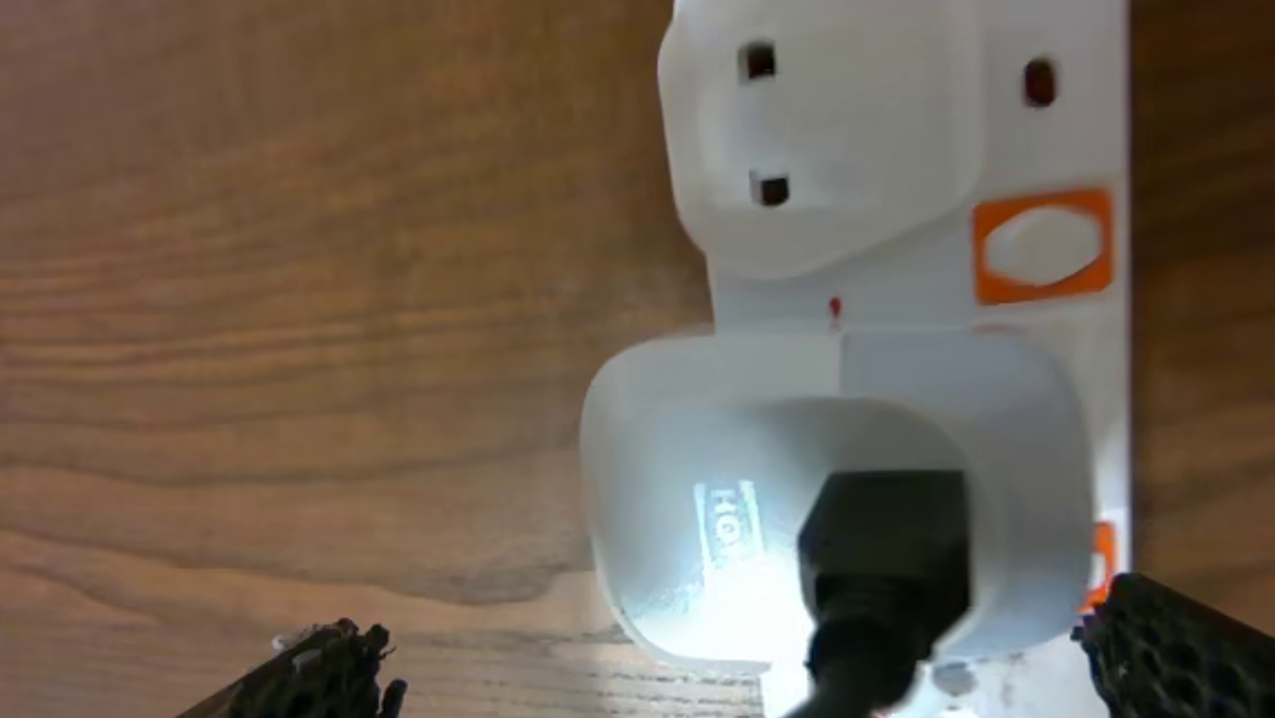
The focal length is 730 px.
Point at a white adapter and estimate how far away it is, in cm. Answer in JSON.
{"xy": [899, 143], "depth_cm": 10.5}
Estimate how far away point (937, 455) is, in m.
0.08
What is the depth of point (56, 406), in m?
0.21
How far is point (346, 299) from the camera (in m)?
0.17
